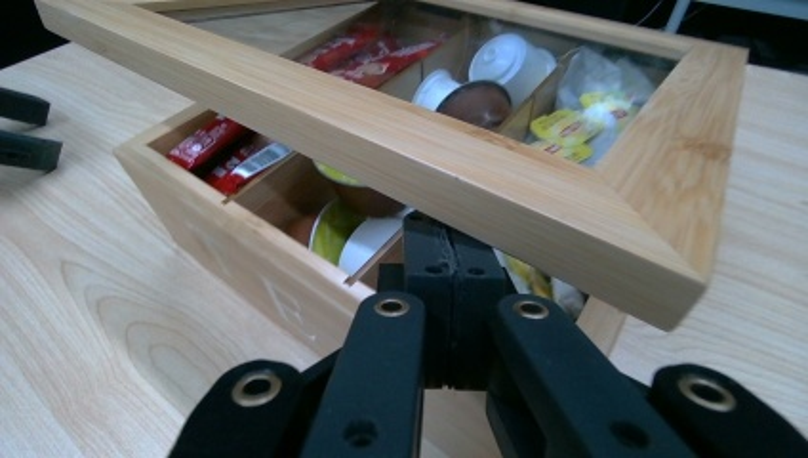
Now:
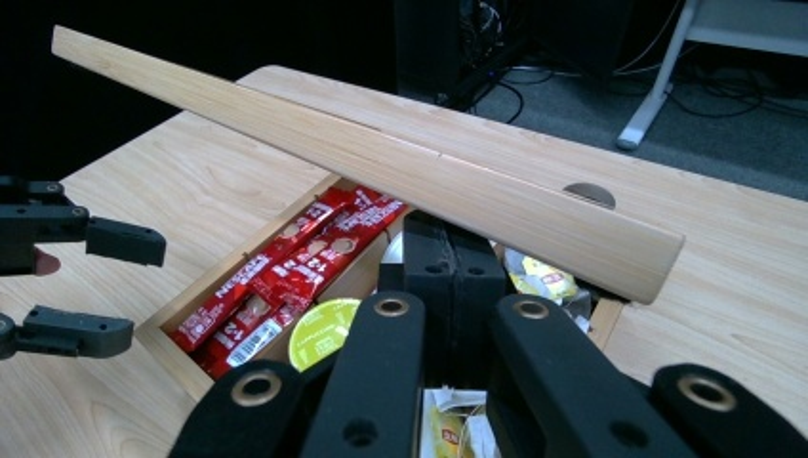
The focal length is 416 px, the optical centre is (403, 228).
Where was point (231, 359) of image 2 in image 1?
[240, 169]
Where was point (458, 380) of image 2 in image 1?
on the gripper
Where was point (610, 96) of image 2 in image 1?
hidden
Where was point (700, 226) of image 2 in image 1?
[755, 107]
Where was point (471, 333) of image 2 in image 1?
on the gripper
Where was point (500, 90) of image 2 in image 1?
hidden
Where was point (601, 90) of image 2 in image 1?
hidden
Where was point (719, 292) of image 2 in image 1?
[783, 165]
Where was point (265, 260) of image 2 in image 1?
hidden
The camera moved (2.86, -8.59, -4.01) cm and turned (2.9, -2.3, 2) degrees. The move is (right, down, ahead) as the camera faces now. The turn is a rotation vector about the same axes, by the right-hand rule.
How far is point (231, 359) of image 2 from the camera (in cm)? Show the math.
Match in image 1: (240, 169)
Lens distortion: small
Without the rotation = (240, 169) rotated by (-2.9, 2.3, -2) degrees = (258, 196)
Disparity in y = 196 − 359 = -163 px
Pixels from centre = 196 − 228 = -32 px
Depth = (focal length × move down − pixels from centre × move ahead) / disparity = (416 × (-8.59) − (-32) × (-4.01)) / (-163) = (-3573.44 − 128.32) / (-163) = -3701.76 / (-163) = 22.7 cm
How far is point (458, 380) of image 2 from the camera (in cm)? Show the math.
Match in image 1: it moves with the camera, so can't triangulate
Depth by eye ≈ 8.3 cm
